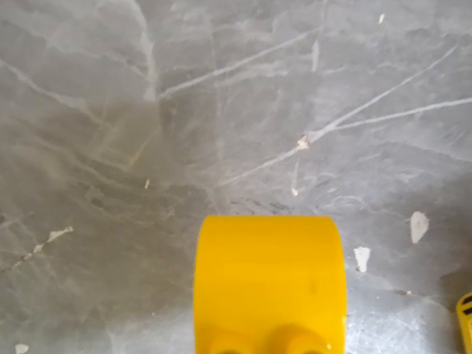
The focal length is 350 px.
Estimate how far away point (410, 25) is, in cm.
15.1
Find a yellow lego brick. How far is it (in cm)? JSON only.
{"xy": [270, 263], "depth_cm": 7.3}
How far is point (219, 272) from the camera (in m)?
0.072
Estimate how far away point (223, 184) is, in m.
0.141
